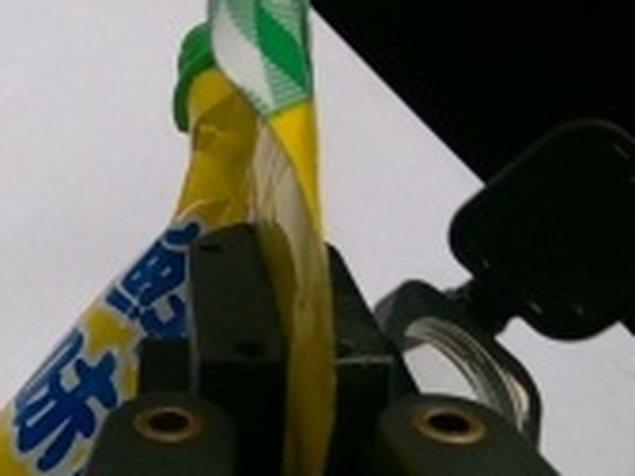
Camera distance of the spot at 402,319?
11.9in
Figure out the depth difference between the spot at 357,115 and the closer spot at 289,402
17.7in
How far off is the spot at 561,134 from whoever took this picture?
11.9in
How far away from the viewer does the spot at 243,285 sit?
3.9in
what's the real distance the spot at 289,402 to the spot at 561,134
9.4in
